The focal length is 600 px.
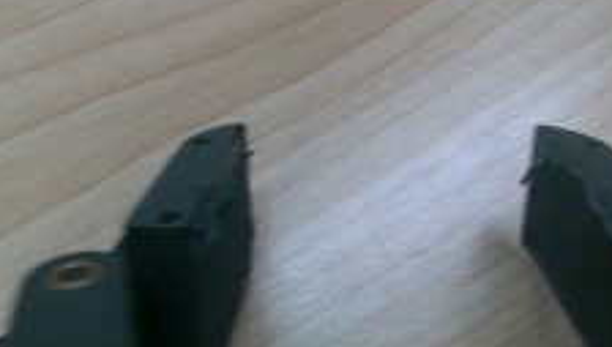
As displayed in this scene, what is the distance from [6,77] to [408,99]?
0.274 ft

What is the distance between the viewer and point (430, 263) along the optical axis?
0.108 m

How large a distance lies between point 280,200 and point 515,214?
0.045 meters

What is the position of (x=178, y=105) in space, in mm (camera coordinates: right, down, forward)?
(-26, -14, 124)

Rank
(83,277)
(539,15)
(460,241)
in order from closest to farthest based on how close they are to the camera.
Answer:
1. (83,277)
2. (460,241)
3. (539,15)

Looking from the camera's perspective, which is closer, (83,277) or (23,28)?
(83,277)

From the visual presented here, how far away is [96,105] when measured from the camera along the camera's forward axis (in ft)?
0.409

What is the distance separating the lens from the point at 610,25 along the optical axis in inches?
5.20

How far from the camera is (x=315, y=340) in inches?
4.04

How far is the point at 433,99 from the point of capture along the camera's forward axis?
0.124m

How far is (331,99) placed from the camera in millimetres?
124

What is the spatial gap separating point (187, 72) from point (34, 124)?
32 millimetres

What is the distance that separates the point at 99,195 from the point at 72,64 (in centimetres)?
3.2

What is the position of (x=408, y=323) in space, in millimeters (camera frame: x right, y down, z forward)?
(18, 27, 103)

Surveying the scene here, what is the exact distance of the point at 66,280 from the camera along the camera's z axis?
0.071 m

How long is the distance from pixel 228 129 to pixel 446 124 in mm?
48

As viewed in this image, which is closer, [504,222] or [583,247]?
[583,247]

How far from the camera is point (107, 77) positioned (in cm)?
12.7

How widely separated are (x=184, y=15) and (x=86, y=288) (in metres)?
0.082

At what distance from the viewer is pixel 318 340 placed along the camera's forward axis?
0.102m

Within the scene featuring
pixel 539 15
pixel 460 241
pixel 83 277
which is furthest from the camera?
pixel 539 15

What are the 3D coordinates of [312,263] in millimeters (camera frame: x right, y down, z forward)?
(1, 16, 109)

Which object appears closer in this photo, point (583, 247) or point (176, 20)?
point (583, 247)
